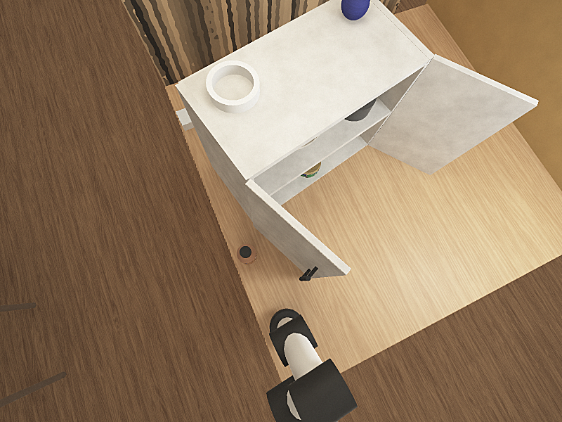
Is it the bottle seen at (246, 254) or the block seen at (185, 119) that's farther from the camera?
I think the block.
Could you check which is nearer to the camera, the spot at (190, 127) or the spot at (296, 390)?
The spot at (296, 390) is closest.
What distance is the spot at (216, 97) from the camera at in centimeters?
Approximately 48.0 centimeters.
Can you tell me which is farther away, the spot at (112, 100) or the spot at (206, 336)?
Probably the spot at (112, 100).
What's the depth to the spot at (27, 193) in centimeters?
I'd say 151.8 centimeters.
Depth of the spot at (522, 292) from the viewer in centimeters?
I'd say 153.2 centimeters.
